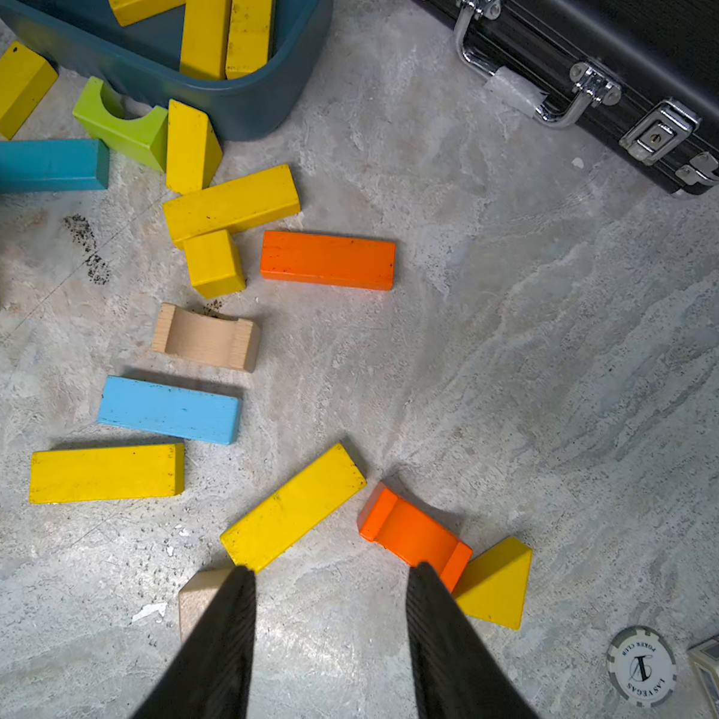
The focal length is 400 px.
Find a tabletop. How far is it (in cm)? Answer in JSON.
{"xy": [609, 372], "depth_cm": 27.7}
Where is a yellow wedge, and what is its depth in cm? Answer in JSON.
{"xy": [495, 582], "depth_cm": 22.9}
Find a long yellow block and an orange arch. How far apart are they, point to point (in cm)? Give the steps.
Long yellow block: at (295, 507), depth: about 24.9 cm
Orange arch: at (414, 537), depth: about 24.4 cm
Difference across the image: about 7.4 cm
Depth difference = 24.9 - 24.4 = 0.5 cm
Distance = sqrt(difference across the image^2 + depth difference^2) = sqrt(7.4^2 + 0.5^2) = 7.4 cm
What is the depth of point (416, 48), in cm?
31.3
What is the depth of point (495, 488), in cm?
26.6
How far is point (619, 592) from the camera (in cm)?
25.7
